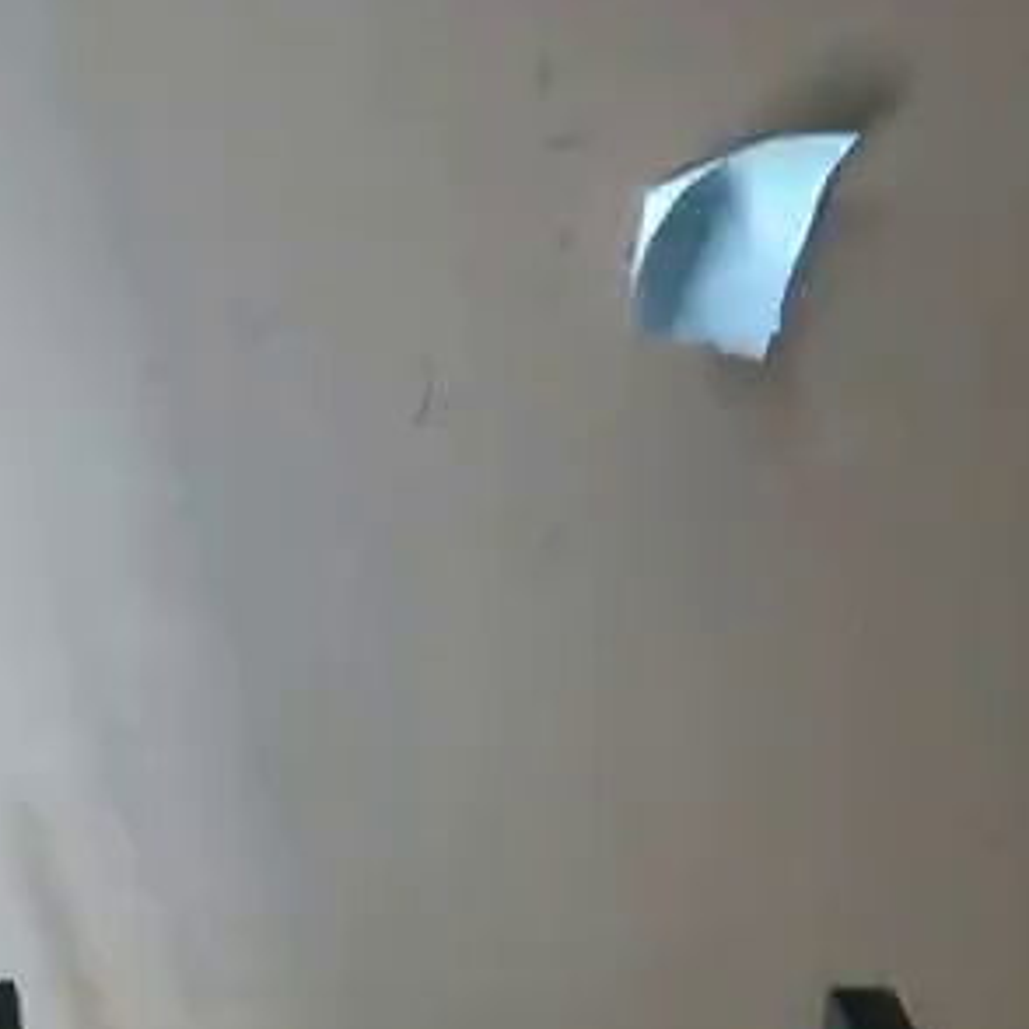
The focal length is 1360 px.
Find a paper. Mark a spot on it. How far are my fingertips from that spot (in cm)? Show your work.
Where the fingertips would meet: at (434, 1002), depth ≈ 15.6 cm
Paper: at (726, 225), depth ≈ 38.0 cm
Ahead = object depth - fingertip depth = 38.0 - 15.6 = 22.4 cm
Right of the fingertips ≈ 6.9 cm
Down from the fingertips ≈ -13.9 cm
Total distance = sqrt(ahead^2 + right^2 + down^2) = sqrt(22.4^2 + 6.9^2 + (-13.9)^2) = 27.3 cm
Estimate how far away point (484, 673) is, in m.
0.424
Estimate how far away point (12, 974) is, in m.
0.471
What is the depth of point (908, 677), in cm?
41.1
